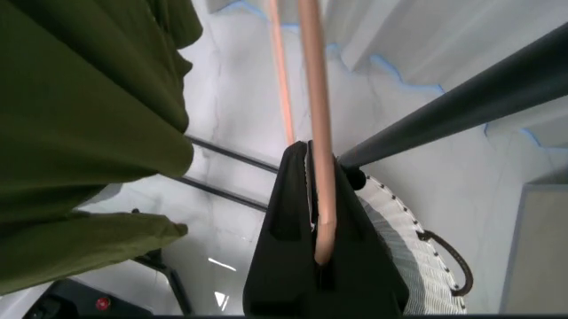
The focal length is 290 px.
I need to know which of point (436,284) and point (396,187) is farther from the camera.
The farther one is point (396,187).
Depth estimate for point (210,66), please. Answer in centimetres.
Approximately 110.5 cm.
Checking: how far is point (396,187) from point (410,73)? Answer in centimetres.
About 43.6 cm.
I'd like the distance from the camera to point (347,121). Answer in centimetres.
The depth is 110.2 cm.
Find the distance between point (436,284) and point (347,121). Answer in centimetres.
Roughly 62.4 cm in a straight line.
